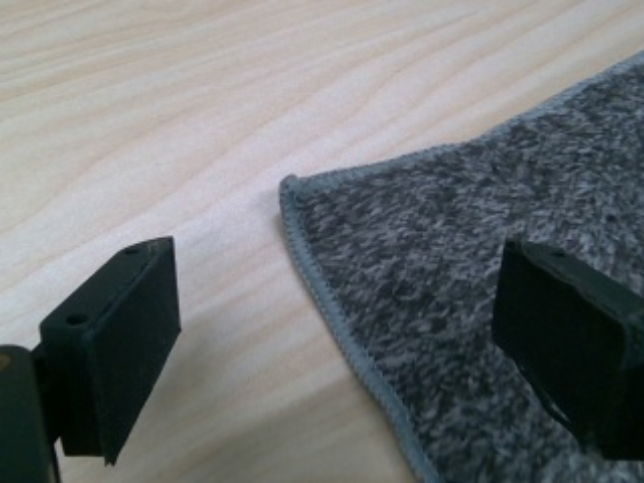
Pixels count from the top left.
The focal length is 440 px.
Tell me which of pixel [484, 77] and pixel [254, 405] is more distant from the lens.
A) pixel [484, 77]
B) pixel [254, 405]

A

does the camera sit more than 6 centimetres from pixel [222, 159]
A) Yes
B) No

A

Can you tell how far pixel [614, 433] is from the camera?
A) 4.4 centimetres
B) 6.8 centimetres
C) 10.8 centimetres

B

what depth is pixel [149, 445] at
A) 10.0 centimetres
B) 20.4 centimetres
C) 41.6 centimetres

A

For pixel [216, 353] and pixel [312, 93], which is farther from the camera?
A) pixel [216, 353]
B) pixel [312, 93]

B

